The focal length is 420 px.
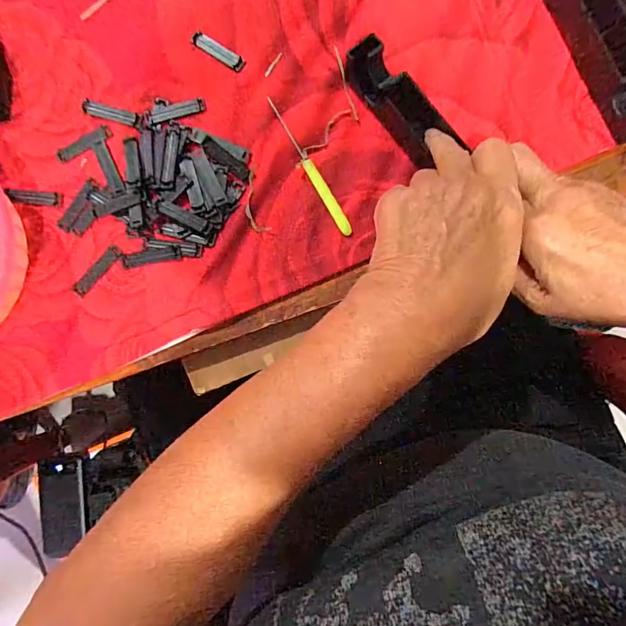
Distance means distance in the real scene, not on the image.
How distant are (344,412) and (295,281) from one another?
14.7 centimetres

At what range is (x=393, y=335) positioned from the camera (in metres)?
0.20

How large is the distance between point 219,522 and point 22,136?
324 millimetres

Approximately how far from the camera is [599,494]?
212 mm

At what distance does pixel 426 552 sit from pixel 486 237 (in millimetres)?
162

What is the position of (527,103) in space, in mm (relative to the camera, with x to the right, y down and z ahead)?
(163, -159, 320)

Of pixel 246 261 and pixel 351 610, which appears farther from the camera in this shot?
pixel 246 261

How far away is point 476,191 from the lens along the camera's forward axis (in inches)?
8.79

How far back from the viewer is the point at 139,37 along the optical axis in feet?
1.08

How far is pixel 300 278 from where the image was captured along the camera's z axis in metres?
0.32

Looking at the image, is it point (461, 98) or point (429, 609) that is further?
point (461, 98)

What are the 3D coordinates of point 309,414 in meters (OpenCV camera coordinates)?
(-0.002, 0.047, 0.193)

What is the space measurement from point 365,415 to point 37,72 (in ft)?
1.18

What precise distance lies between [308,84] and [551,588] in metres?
0.34

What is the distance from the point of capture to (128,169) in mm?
319

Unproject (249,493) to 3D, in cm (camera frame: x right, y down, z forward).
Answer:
(-2.9, 8.1, 19.0)

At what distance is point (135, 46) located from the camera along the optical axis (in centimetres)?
32.9

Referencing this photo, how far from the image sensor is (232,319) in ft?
1.05

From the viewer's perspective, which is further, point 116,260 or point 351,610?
point 116,260

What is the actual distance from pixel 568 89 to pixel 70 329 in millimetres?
418

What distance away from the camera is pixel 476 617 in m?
0.17
